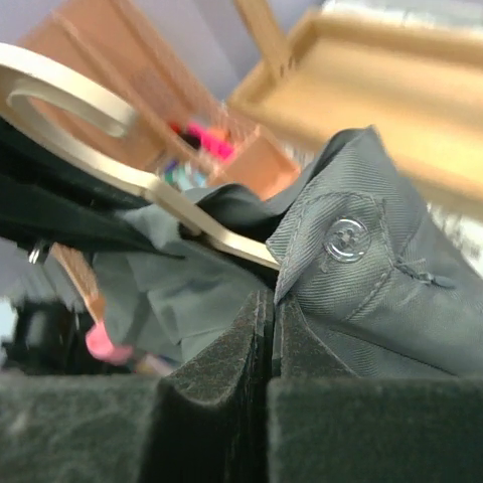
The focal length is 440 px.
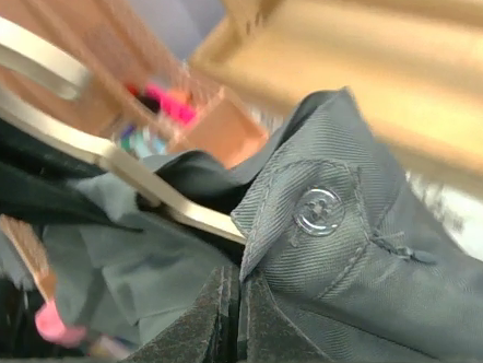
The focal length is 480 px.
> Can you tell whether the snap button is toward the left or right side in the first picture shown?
right
